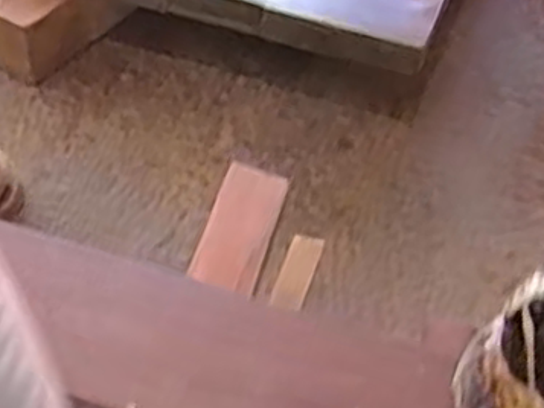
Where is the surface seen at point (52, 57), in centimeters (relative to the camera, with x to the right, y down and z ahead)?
(-23.6, -15.9, 99.9)

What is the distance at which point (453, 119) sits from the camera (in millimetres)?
1028

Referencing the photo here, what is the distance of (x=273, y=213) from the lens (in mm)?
612

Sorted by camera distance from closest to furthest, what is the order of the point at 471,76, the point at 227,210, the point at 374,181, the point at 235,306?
1. the point at 235,306
2. the point at 227,210
3. the point at 374,181
4. the point at 471,76

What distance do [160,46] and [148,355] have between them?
616 mm

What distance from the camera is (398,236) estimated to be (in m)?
0.921

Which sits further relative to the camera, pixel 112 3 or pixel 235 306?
pixel 112 3

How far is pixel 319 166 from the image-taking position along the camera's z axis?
0.956 meters

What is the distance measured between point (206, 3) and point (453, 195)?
0.308m

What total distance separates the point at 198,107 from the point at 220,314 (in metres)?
0.566

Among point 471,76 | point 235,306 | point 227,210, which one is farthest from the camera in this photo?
point 471,76

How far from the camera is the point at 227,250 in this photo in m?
0.625

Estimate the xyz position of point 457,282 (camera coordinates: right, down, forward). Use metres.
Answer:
(0.166, 0.071, 0.901)

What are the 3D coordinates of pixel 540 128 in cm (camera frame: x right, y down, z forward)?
(27.4, -7.9, 103.9)

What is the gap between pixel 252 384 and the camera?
1.491 ft

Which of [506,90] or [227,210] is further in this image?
[506,90]

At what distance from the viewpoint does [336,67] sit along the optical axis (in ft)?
3.153

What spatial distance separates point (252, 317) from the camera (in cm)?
48.0

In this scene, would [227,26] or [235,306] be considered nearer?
[235,306]

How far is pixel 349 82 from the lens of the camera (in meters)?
0.981

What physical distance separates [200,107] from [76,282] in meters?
0.565

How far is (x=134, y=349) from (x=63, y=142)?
523 mm

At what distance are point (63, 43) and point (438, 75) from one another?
0.402 m
